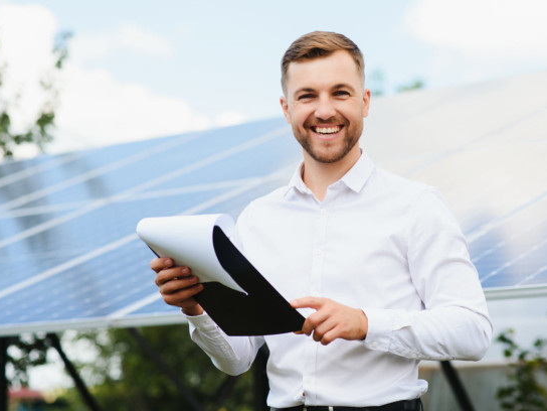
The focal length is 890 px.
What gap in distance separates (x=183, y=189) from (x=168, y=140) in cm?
245

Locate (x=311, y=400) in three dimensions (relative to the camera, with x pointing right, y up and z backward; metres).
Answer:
(0.12, -0.61, -2.78)

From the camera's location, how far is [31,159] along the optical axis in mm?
10383

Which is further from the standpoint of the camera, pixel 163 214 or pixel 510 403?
pixel 510 403

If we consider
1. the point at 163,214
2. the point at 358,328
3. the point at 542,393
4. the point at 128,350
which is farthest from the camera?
the point at 128,350

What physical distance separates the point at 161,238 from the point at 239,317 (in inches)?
14.0

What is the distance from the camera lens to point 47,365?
35.7 ft

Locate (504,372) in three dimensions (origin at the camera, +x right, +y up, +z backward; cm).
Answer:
(268, -193, -1036)

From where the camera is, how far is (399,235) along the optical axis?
2.77 m

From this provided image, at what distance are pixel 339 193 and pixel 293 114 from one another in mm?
315

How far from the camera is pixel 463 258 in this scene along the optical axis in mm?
2656

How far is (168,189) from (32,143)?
896 cm

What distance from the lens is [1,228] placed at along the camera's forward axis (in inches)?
321

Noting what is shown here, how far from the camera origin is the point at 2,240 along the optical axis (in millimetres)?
7746

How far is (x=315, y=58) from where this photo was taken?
9.28 ft

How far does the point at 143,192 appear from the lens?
7856mm

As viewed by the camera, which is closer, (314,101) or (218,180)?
(314,101)

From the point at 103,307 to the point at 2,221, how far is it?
3.53 m

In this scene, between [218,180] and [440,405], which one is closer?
[218,180]

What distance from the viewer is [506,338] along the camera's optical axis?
10.2 meters

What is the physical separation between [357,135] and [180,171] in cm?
562

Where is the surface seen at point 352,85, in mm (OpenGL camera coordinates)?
(251, 383, -2829)

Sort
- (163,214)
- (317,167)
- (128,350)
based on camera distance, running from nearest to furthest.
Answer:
(317,167)
(163,214)
(128,350)
